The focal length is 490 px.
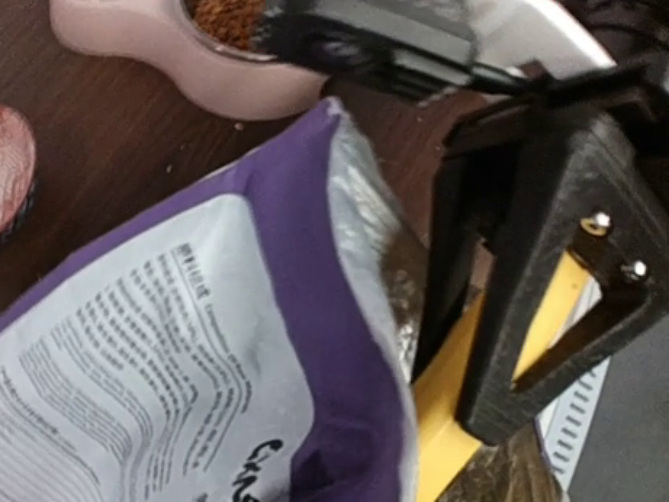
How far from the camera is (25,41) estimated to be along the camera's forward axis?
385 mm

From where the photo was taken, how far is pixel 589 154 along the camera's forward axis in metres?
0.102

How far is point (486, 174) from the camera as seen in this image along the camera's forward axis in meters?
0.150

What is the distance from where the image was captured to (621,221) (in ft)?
0.356

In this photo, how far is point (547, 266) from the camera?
0.360ft

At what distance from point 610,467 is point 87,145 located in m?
0.518

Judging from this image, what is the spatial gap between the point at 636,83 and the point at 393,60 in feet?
0.201

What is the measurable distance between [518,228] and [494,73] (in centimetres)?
4.6

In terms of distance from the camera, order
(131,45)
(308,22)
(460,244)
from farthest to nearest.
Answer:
(131,45)
(460,244)
(308,22)

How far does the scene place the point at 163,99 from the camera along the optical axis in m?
0.386

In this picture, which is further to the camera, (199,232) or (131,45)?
(131,45)

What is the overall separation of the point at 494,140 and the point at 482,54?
2.7 cm

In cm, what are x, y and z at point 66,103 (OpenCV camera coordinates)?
(-23.3, -13.2, 37.1)

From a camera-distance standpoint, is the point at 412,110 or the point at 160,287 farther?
the point at 412,110

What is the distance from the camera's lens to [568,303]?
4.89 inches

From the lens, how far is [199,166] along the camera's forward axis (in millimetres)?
373

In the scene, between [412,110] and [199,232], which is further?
[412,110]

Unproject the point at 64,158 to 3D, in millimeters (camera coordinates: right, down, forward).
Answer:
(-220, -79, 355)

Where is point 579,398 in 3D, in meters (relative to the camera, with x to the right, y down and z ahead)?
(0.207, 0.121, 0.363)

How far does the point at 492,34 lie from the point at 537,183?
4.5cm

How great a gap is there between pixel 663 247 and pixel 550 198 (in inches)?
1.59

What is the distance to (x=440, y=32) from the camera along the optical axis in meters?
0.106

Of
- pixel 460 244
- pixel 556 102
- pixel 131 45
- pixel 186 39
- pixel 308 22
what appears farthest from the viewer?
pixel 131 45
